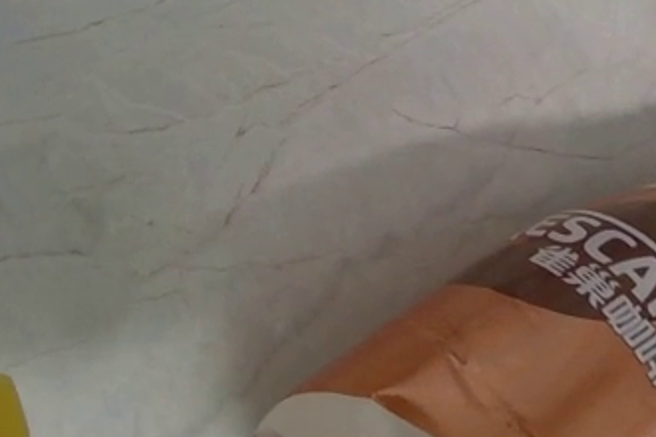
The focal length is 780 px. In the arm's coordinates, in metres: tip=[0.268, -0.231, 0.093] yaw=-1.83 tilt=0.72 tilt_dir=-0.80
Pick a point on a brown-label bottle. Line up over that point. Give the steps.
Brown-label bottle: at (523, 434)
Where the gripper would land: (317, 366)
Gap right in the image: about 0.027 m
Gap up in the image: about -0.009 m
Image right, in the arm's axes = (cos(yaw), sin(yaw)) = (cos(-1.83), sin(-1.83)) = (-0.256, -0.967)
Image up, in the arm's axes = (-sin(yaw), cos(yaw)) = (0.967, -0.256)
Move = gap right * image right + gap up * image up = 0.027 * (-0.256, -0.967) + (-0.009) * (0.967, -0.256) = (-0.016, -0.024) m
New position = tip + move = (0.268, -0.231) + (-0.016, -0.024) = (0.252, -0.255) m
Length of the move = sqrt((-0.016)^2 + (-0.024)^2) = 0.029 m
Lined up before moving (within 0.02 m)? 0.029 >= 0.02, so no
